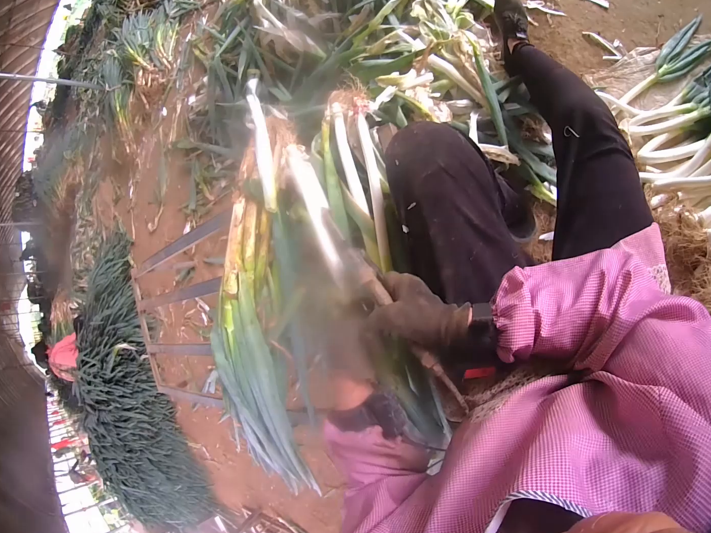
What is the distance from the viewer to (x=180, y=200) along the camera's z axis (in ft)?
4.38

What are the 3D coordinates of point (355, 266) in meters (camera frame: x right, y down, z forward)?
(0.000, 0.000, 0.394)

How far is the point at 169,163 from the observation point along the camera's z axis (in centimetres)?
135.6

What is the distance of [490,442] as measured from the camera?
0.773 ft

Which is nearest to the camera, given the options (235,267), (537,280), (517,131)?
(537,280)

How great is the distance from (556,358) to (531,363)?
0.124 ft

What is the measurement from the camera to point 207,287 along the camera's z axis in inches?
33.21

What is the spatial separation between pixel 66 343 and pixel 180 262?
1.70 metres

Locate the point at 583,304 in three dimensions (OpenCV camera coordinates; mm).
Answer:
(232, 42, 252)

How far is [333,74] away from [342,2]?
0.960 feet

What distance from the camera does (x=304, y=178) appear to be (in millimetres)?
510

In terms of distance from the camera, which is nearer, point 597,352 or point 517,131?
point 597,352

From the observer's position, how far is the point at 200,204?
1235 millimetres

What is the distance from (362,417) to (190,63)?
5.900 ft

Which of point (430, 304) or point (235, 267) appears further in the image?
point (235, 267)

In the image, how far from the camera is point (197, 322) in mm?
1375

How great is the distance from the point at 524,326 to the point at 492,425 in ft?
0.33

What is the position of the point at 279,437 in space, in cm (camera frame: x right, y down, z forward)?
(-16.0, 38.4, 60.6)

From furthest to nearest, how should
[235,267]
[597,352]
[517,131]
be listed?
[517,131] > [235,267] > [597,352]

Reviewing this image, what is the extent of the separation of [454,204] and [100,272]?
2166mm

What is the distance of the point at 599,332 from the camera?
0.22 meters

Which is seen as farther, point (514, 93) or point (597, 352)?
point (514, 93)

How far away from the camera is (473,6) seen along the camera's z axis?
2.051 feet
